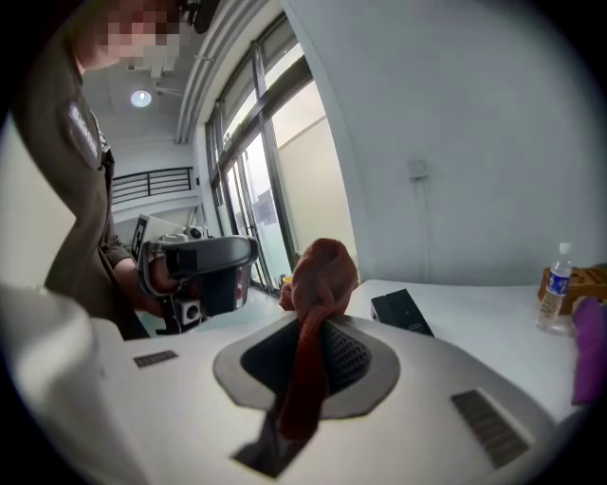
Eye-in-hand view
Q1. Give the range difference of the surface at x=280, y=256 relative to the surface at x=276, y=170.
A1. about 0.34 m

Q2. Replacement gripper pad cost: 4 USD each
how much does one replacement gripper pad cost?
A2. 4 USD

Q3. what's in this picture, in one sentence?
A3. A wide-angle indoor view of a reddish-brown cloth over a grey-rimmed opening, with a person handling a device on the left and a white table on the right.

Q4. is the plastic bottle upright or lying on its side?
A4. It's upright.

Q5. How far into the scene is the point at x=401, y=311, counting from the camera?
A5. about 0.30 m

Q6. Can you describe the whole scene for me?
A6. A fisheye view shows a white surface with a grey-rimmed opening, and a reddish-brown cloth is draped over it. On the left, a person in a dark brown top is handling a dark grey device, with tall dark-framed windows behind. On the right there's a pale wall and a white table with a dark box, a plastic bottle, a brown basket and something purple.

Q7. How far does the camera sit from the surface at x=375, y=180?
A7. about 0.62 m

